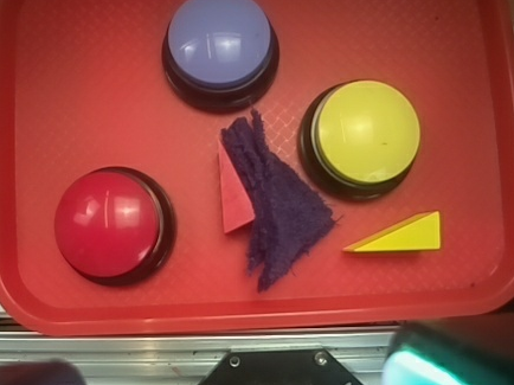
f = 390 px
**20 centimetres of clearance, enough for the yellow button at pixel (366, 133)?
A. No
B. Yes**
B. Yes

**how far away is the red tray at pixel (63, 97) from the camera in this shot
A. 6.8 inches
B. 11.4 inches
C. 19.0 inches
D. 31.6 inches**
B. 11.4 inches

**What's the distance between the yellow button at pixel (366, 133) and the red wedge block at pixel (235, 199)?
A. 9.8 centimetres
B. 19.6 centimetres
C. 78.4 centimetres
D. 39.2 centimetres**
A. 9.8 centimetres

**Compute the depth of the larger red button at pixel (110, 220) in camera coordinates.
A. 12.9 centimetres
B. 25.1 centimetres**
B. 25.1 centimetres

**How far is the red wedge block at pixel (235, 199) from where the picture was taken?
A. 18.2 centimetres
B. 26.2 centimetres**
B. 26.2 centimetres

